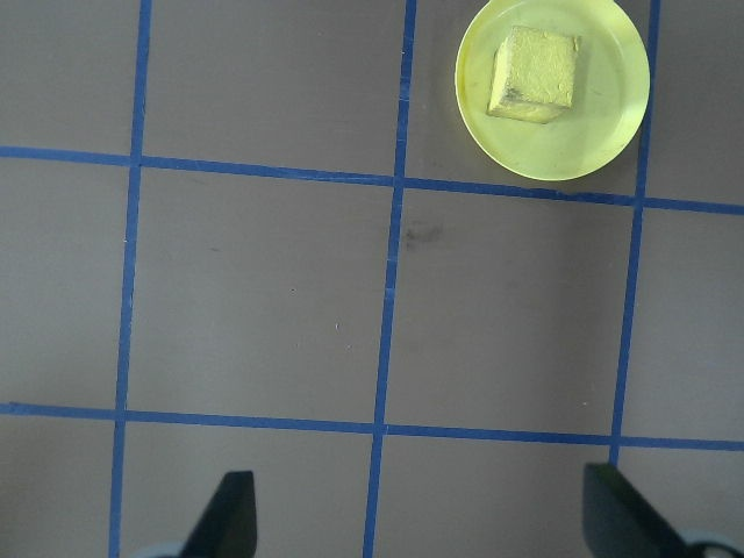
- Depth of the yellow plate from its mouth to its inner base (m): 0.014 metres
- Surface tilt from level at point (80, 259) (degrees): 0°
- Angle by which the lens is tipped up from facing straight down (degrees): 5°
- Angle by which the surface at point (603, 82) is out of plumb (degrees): 88°
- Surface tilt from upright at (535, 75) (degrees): 87°
